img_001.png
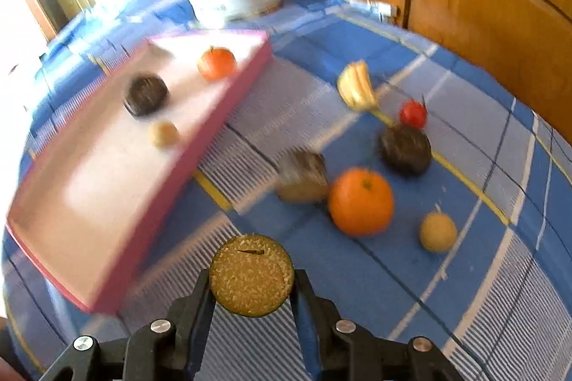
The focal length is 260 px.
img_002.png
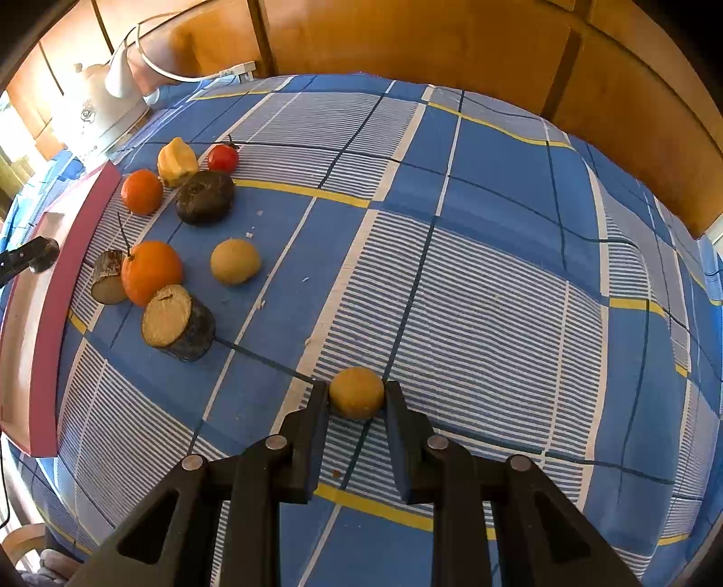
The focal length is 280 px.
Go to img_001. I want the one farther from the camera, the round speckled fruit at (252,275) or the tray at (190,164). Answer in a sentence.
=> That's the tray.
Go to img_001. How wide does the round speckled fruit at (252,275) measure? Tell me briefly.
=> Approximately 3.4 centimeters.
